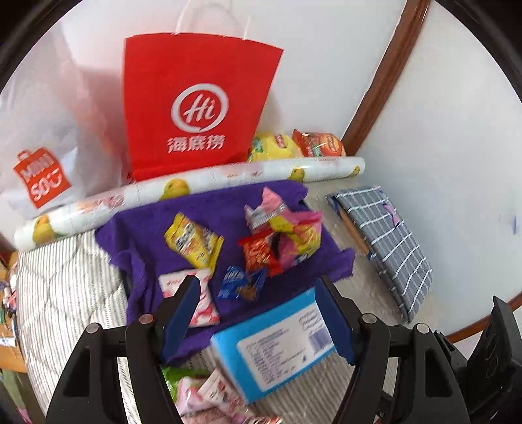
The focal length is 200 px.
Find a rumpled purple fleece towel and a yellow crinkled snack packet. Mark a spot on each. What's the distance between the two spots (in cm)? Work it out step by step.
Rumpled purple fleece towel: at (153, 224), depth ≈ 28.0 cm
Yellow crinkled snack packet: at (193, 243), depth ≈ 25.0 cm
Offset in the image plane ≈ 8.2 cm
Depth offset = 28.0 - 25.0 = 3.0 cm
Total distance = √(offset in the image plane² + depth offset²) = √(8.2² + 3.0²) = 8.7 cm
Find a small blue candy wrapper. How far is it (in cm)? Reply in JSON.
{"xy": [239, 282], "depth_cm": 25.7}
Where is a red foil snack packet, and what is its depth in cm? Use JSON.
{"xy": [259, 256], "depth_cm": 28.3}
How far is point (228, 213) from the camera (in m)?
0.344
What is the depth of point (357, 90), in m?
0.486
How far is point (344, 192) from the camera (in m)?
0.437
